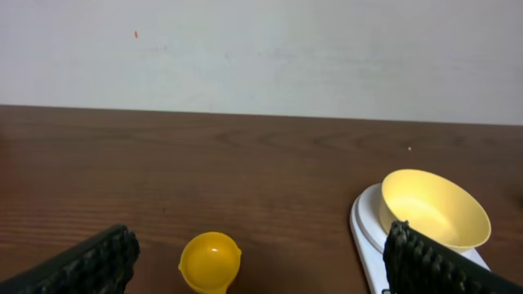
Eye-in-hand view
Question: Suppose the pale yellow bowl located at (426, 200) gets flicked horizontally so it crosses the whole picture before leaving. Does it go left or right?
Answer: left

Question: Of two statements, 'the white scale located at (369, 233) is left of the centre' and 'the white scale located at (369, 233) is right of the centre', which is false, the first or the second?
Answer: the first

